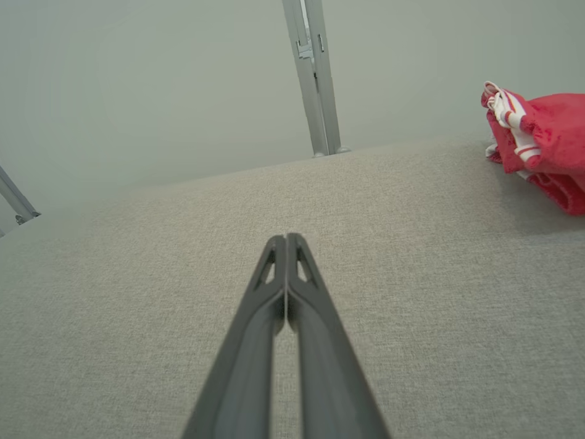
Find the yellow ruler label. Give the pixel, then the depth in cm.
I'd need a view that shows the yellow ruler label, and this one doesn't.

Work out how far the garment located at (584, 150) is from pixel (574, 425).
Between the garment located at (584, 150) and pixel (574, 425), the distance is 17.2 cm.

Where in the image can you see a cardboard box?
I can't answer that: there isn't a cardboard box in the photo.

